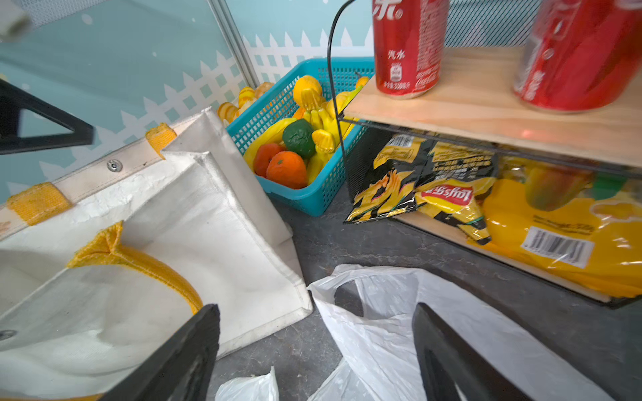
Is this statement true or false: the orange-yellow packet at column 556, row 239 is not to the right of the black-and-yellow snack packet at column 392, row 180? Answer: false
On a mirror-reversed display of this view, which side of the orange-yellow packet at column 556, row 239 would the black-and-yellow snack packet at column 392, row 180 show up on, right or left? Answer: right
